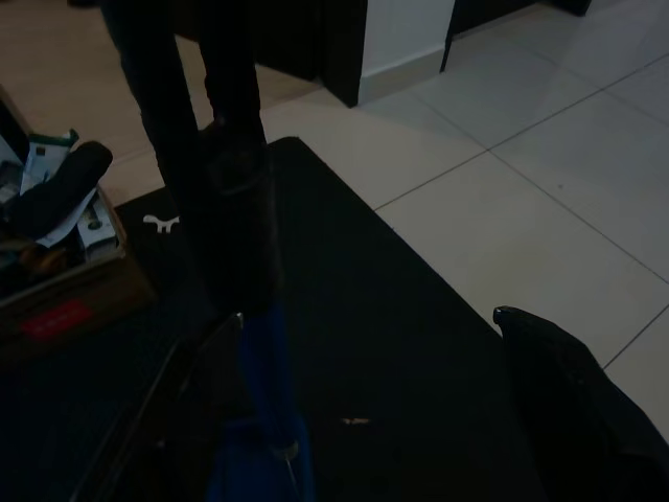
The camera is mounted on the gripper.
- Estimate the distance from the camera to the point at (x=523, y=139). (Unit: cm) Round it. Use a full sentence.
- Seen from the camera, the point at (x=523, y=139) lies at a depth of 124 centimetres.
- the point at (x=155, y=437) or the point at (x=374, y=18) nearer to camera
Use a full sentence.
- Weighing the point at (x=155, y=437) against the point at (x=374, y=18) for camera distance, the nearer is the point at (x=155, y=437).
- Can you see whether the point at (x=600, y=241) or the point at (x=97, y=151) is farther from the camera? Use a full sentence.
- From the camera's viewpoint, the farther of the point at (x=600, y=241) and the point at (x=97, y=151) is the point at (x=600, y=241).
